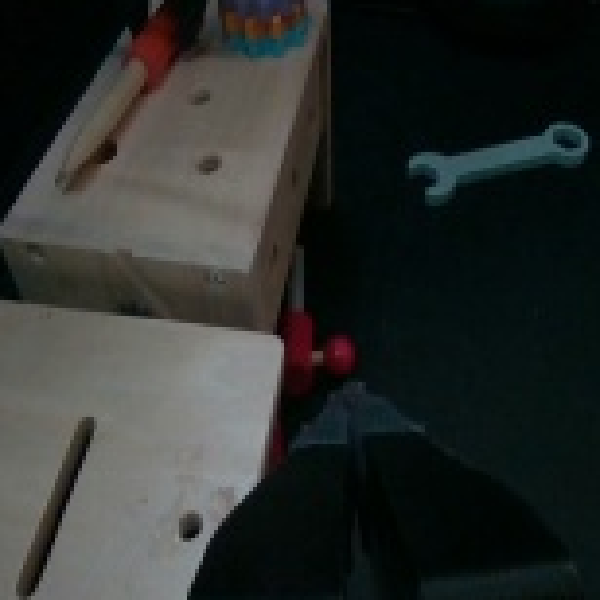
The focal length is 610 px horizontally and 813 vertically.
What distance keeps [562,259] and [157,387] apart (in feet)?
1.004

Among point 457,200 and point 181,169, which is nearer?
point 181,169

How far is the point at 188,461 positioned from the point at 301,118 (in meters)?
0.181

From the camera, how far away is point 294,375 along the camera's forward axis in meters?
0.364

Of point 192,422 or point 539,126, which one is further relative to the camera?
point 539,126

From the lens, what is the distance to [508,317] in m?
0.405

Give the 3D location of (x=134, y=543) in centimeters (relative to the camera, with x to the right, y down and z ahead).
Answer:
(-6.0, 6.7, 22.5)

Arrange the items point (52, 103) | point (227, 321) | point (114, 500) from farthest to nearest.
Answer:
point (52, 103), point (227, 321), point (114, 500)

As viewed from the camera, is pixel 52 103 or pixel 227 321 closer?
pixel 227 321

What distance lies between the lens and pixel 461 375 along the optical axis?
38.1cm

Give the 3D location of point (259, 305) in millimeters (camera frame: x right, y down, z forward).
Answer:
(-19, 2, 298)

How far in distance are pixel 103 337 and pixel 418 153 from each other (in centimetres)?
30.7

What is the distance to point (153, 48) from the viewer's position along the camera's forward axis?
0.361 metres

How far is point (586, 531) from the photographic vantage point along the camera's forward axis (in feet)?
1.050

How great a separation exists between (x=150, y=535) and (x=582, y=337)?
29.7 centimetres

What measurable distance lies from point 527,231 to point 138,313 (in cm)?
28.9

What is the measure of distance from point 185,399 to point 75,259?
0.087 meters

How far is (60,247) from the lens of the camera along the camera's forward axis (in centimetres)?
30.0

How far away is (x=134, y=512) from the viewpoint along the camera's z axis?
23.2 centimetres

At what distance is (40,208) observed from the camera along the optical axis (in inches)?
12.32

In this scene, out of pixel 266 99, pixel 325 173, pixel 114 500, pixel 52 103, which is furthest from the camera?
pixel 52 103

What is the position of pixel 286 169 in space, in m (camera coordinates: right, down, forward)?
(-0.007, -0.053, 0.333)

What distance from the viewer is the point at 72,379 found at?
267mm
